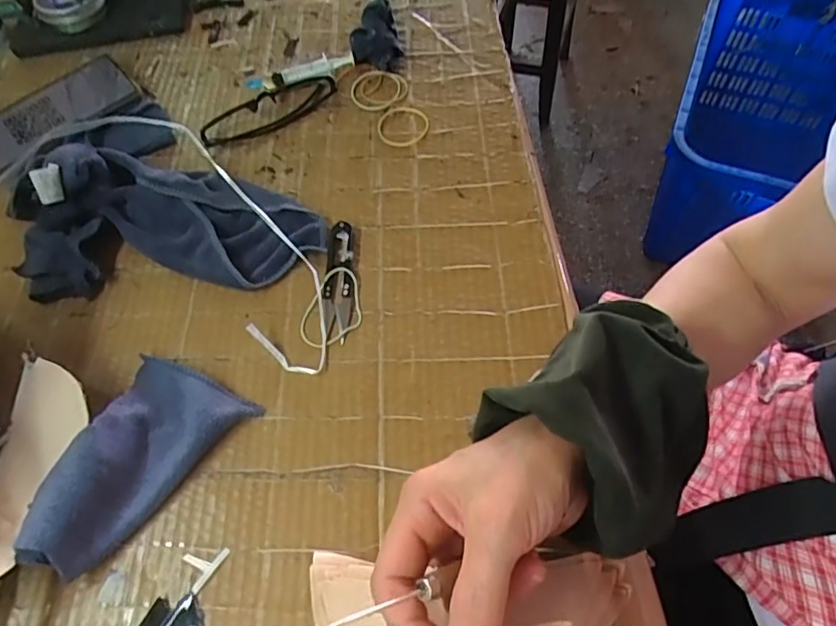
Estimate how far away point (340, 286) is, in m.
0.433
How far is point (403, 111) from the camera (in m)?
0.516
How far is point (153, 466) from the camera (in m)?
0.339
